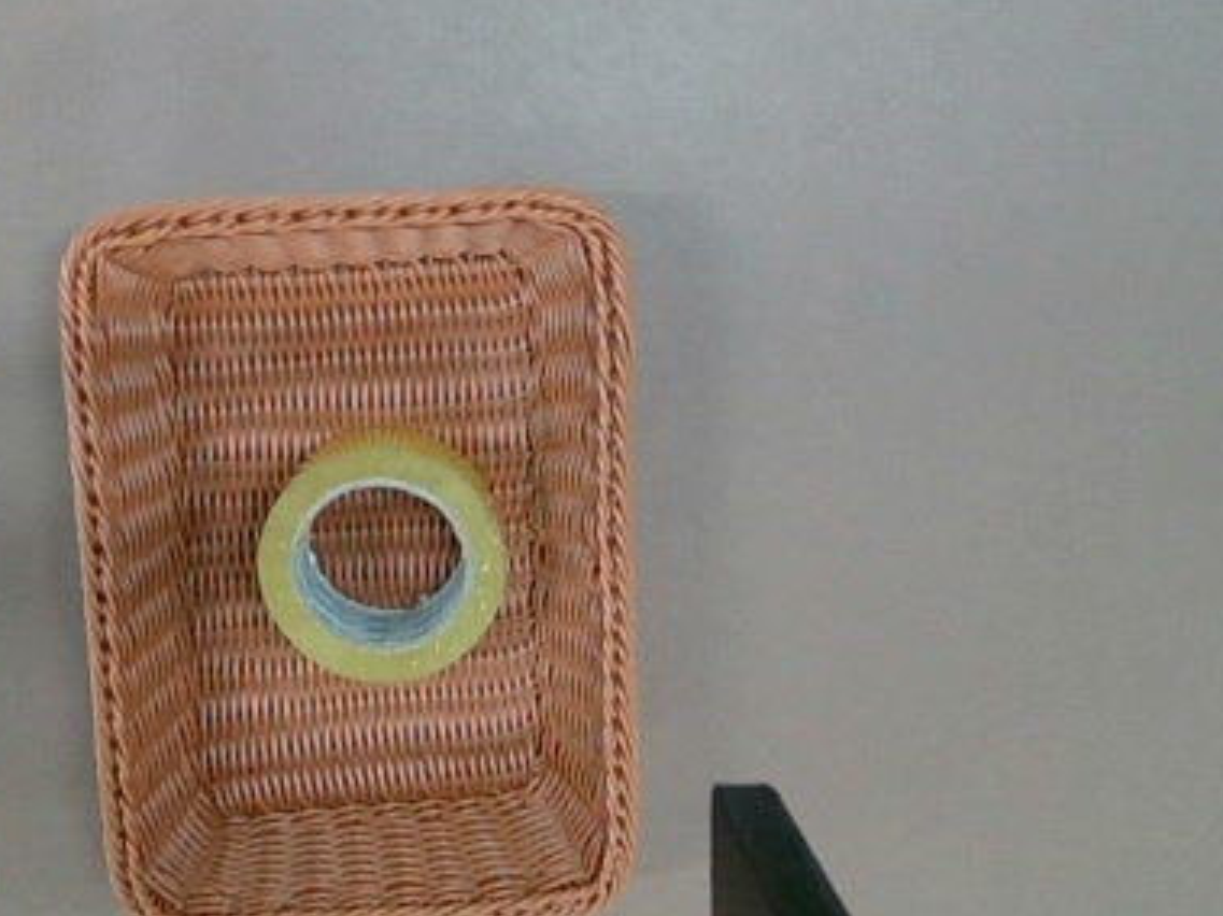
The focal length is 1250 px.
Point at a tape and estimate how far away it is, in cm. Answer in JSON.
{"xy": [382, 662], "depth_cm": 56.9}
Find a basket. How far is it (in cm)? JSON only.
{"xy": [356, 843], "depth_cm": 61.1}
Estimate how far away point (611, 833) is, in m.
0.576
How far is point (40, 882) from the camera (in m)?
0.635
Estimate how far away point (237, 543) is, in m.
0.610
